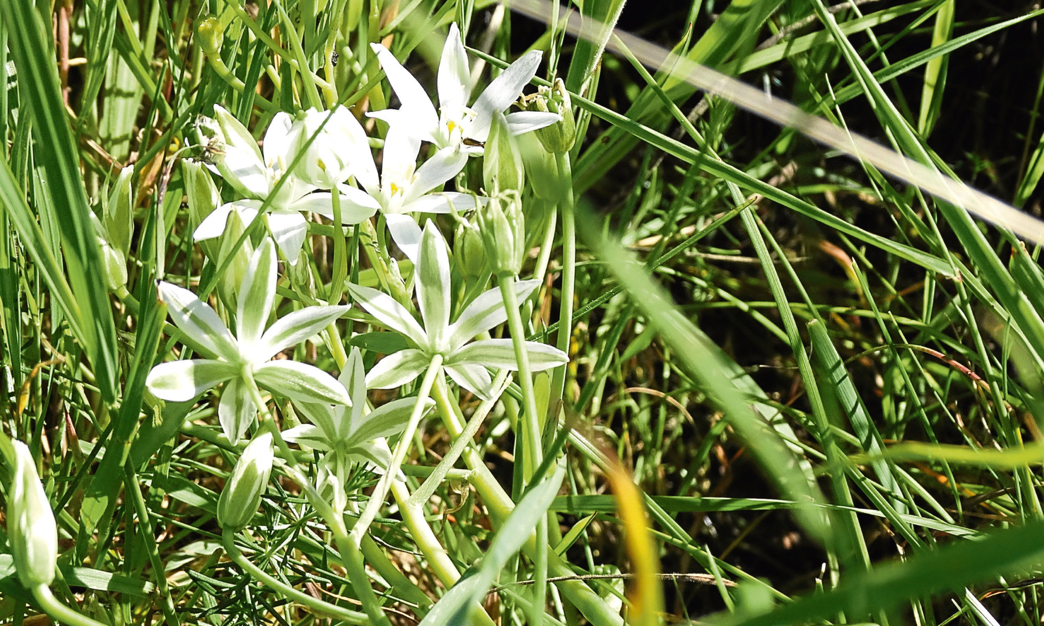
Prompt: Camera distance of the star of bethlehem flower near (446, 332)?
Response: 0.170 m

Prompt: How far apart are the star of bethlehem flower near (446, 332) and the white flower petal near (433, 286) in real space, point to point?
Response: 0.008 m

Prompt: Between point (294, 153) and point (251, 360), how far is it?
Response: 0.034 m

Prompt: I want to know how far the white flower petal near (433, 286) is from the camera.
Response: 0.167 m

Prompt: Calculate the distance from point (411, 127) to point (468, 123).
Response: 0.013 m

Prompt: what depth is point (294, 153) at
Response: 0.168 m

